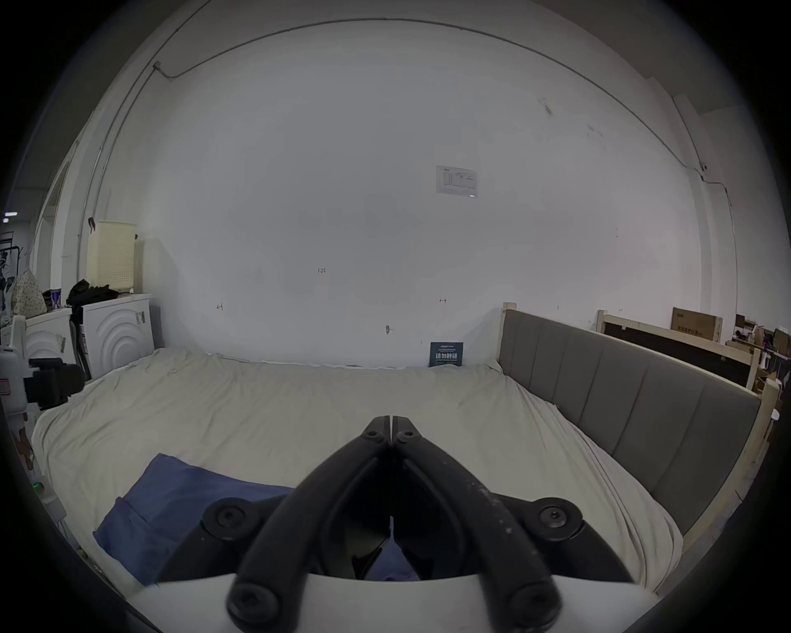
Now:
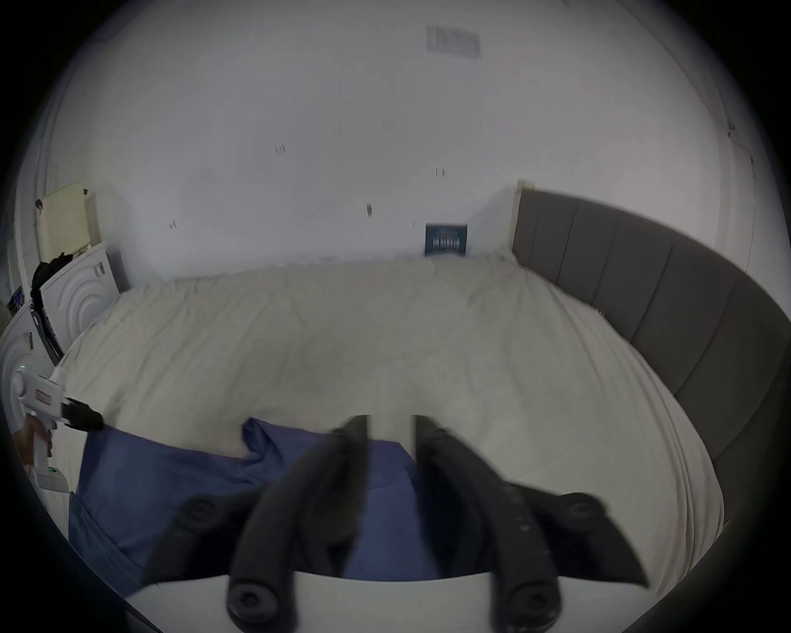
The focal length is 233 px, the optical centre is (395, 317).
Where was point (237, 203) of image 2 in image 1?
[281, 307]
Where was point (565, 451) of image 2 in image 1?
[513, 491]
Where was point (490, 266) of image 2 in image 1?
[478, 376]
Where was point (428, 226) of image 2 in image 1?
[432, 343]
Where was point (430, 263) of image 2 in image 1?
[433, 373]
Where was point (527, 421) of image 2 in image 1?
[488, 475]
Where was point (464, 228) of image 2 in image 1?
[460, 344]
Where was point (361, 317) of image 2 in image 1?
[384, 414]
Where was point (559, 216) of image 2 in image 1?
[530, 335]
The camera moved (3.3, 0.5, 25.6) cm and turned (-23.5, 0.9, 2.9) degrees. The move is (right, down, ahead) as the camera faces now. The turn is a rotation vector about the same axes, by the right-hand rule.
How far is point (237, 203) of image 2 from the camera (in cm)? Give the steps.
Match in image 1: (281, 307)
Lens distortion: too large to triangulate
Depth: about 74.3 cm
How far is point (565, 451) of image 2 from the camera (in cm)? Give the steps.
Match in image 1: (513, 491)
Lens distortion: too large to triangulate
Depth: about 21.5 cm
